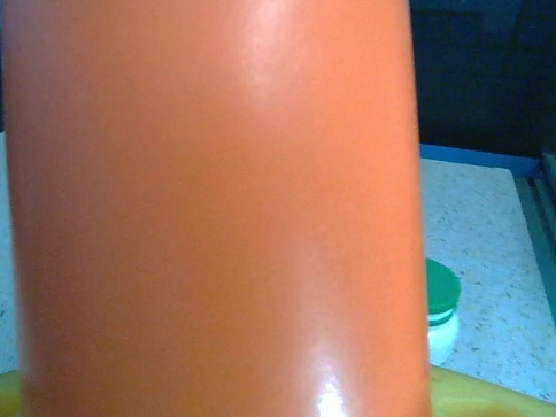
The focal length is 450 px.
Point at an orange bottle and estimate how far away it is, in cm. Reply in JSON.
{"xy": [211, 210], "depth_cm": 4.4}
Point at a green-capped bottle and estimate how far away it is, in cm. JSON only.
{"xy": [440, 310], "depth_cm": 21.9}
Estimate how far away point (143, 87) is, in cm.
4.3
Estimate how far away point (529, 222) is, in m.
0.478
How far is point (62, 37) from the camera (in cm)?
4.6
